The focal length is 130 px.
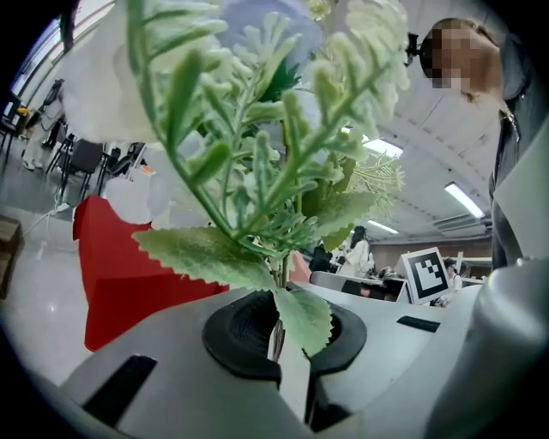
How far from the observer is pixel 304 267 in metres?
1.51

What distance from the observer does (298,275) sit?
1499mm
